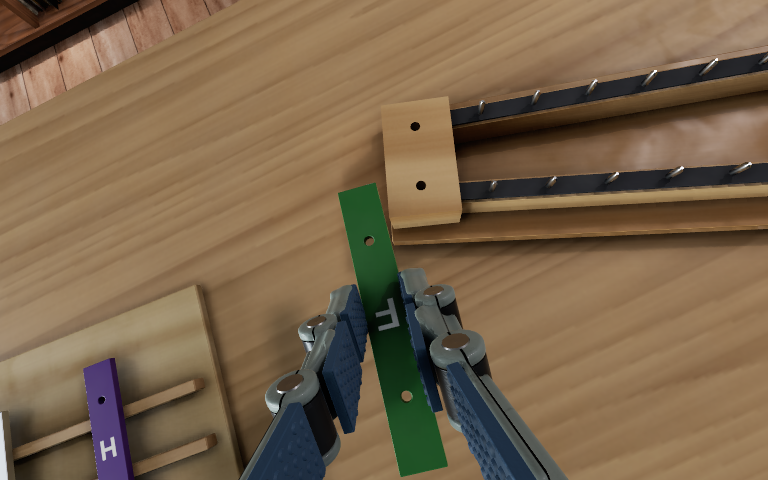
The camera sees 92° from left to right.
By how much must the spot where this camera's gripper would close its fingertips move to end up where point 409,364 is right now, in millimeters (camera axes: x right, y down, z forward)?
(13, 25, 10)

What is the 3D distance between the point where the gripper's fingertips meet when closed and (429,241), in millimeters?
116

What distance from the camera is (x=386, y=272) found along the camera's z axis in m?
0.191

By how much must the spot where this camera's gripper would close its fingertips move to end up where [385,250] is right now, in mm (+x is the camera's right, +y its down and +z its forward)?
(1, -29, 27)

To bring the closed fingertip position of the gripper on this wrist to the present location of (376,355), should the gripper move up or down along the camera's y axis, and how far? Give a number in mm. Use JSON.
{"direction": "down", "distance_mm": 21}

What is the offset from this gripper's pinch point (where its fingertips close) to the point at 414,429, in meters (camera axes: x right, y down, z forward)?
(0.014, 0.052, 0.003)

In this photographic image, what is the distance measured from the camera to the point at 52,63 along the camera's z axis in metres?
1.483

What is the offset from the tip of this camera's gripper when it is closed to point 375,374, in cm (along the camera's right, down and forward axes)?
(-0.6, 6.3, 10.2)

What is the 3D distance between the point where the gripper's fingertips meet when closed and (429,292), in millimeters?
32

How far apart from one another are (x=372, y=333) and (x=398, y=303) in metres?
0.020

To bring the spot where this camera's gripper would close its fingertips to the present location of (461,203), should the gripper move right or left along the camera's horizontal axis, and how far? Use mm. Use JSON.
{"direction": "right", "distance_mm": 51}

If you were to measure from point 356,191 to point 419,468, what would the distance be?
0.138 m

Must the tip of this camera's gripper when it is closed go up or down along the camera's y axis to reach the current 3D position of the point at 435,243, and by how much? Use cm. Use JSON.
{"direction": "up", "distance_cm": 3.2}

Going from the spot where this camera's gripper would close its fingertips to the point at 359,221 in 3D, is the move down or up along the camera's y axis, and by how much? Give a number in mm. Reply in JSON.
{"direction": "up", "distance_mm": 45}

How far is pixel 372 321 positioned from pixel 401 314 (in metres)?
0.015

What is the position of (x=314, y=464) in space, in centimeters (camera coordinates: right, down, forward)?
(-1.9, 6.2, 10.2)

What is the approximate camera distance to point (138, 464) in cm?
25.8

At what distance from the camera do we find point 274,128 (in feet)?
1.070

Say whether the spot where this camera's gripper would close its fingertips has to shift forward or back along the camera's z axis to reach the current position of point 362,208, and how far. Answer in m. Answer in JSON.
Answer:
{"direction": "forward", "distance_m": 0.035}

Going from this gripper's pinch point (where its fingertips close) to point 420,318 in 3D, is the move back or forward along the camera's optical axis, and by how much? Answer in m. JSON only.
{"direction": "back", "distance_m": 0.038}
